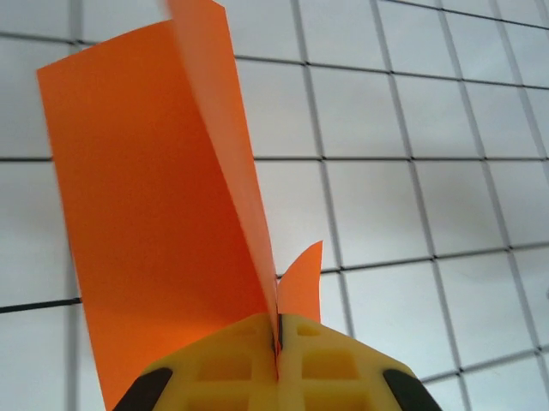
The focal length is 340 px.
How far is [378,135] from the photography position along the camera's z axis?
33.6 cm

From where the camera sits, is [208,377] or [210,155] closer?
[208,377]

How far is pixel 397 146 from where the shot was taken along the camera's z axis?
1.114 feet

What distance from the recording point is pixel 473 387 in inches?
11.61

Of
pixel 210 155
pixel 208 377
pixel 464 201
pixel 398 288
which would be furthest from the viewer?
pixel 464 201

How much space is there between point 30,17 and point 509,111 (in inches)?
19.68

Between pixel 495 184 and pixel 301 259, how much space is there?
25.0 centimetres

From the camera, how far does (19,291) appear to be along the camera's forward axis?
0.701ft

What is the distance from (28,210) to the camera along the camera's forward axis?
0.745 ft

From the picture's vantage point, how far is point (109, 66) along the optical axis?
0.138 m

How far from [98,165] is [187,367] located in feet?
0.348

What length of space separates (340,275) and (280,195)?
0.273 feet

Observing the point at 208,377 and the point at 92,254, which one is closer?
the point at 208,377

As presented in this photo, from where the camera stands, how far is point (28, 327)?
0.210 meters

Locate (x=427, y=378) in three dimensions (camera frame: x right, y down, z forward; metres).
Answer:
(0.131, 0.145, 0.284)

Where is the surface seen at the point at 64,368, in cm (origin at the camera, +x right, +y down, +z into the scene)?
(-13.1, 10.1, 21.1)

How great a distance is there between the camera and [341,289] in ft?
0.923
